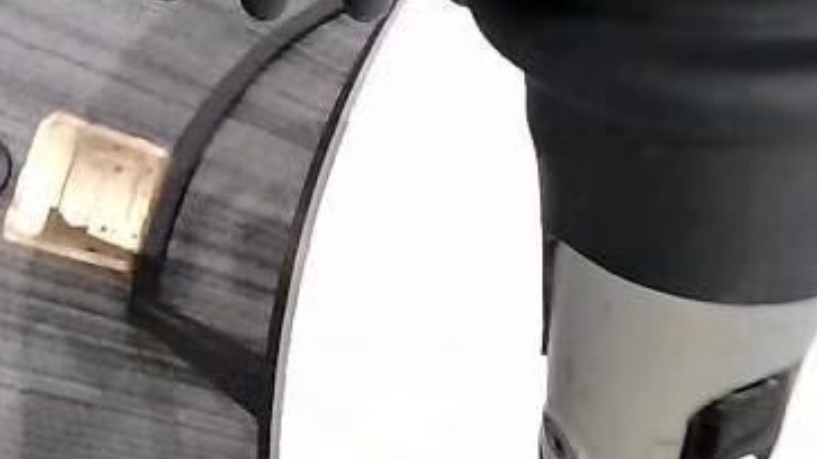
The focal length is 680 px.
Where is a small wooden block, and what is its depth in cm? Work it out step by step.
Location: (88, 178)
Endpoints: (22, 172), (150, 215)
Apparent span = √((150 − 22)² + (215 − 172)²) = 135 px
Physical span ≈ 10.9 cm
Depth = focal length × physical span / apparent span = 680 × 10.9 / 135 = 54.9 cm
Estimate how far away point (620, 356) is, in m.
0.076
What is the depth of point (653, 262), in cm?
6.7
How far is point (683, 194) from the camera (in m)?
0.062
